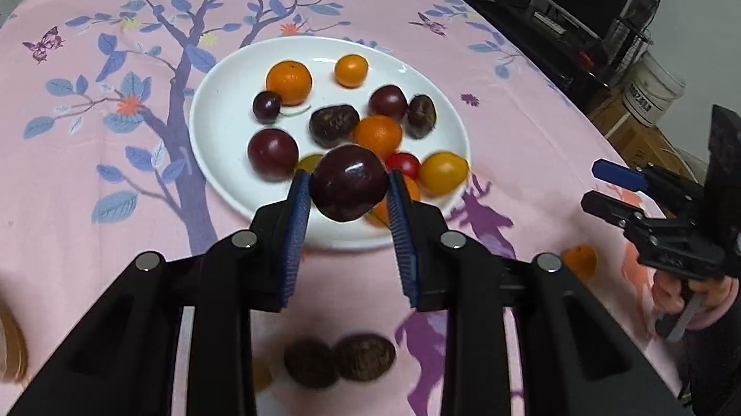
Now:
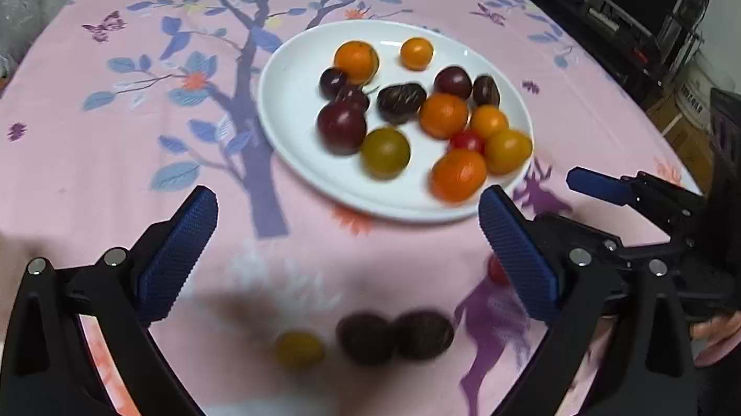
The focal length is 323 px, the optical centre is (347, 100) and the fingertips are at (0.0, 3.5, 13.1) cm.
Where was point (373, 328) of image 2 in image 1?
[314, 356]
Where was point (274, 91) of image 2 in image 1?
[206, 116]
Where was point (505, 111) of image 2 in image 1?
[442, 131]
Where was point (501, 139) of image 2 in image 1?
[435, 161]
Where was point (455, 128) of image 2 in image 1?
[388, 150]
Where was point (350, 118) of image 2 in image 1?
[280, 145]
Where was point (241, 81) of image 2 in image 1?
[175, 105]
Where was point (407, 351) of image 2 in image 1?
[351, 374]
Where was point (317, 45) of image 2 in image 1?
[250, 65]
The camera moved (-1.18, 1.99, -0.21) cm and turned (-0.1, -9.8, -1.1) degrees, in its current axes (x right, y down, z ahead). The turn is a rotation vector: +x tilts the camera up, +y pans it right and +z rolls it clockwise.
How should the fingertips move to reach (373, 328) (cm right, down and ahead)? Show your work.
Same point in image 1: (314, 356)
Lens distortion: too large to triangulate
Depth by eye ≈ 14.4 cm
Right of the camera ≈ 1.4 cm
Down from the camera ≈ 12.5 cm
Offset = (right, down, depth) − fingertips = (1.4, 12.5, 14.4) − (0.0, 3.5, 13.1) = (1.4, 9.0, 1.3) cm
Between the fingers? no
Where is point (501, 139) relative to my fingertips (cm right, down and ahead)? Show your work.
Same point in image 1: (435, 161)
Lens distortion: small
Without the rotation = (435, 161) rotated by (0.1, 9.8, 1.1) degrees = (497, 167)
Shift in y = 167 − 139 = 28 px
Pixels from centre = 167 − 100 = 67 px
Depth = (focal length × move down − pixels from centre × move ahead) / shift = (323 × 1.99 − 67 × (-0.21)) / 28 = (642.77 − (-14.07)) / 28 = 656.84 / 28 = 23.5 cm
Right of the camera ≈ 12.2 cm
Down from the camera ≈ 3.1 cm
Offset = (right, down, depth) − fingertips = (12.2, 3.1, 23.5) − (0.0, 3.5, 13.1) = (12.2, -0.4, 10.4) cm
Between the fingers? no
